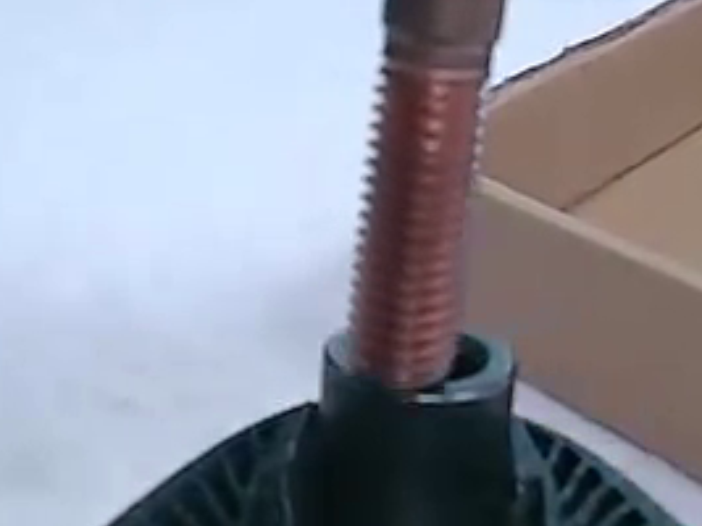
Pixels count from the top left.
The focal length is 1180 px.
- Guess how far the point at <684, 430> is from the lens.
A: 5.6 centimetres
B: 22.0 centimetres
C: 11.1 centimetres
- B: 22.0 centimetres
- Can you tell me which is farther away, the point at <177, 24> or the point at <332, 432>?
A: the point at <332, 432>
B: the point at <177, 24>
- B: the point at <177, 24>
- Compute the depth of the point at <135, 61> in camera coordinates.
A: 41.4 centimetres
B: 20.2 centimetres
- A: 41.4 centimetres
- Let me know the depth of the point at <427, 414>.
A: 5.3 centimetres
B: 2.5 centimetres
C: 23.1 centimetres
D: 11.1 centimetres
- D: 11.1 centimetres
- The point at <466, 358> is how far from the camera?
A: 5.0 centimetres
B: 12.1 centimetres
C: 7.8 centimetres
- B: 12.1 centimetres
